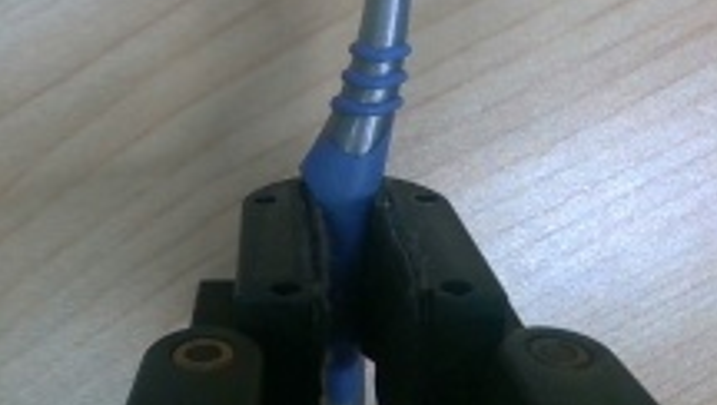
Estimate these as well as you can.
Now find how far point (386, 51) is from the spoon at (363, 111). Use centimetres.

approx. 0.8 cm

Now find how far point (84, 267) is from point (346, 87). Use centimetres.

approx. 5.8 cm

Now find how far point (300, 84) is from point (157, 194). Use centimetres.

approx. 3.1 cm

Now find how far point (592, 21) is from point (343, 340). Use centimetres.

approx. 7.3 cm

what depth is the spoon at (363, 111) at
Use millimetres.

approx. 96 mm

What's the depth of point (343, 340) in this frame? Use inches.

approx. 4.2 in

